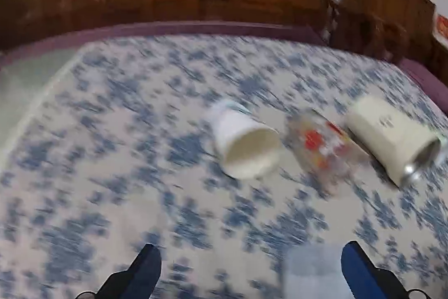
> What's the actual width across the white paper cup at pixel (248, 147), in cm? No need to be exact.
7 cm or so.
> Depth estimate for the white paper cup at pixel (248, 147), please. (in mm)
About 276 mm.
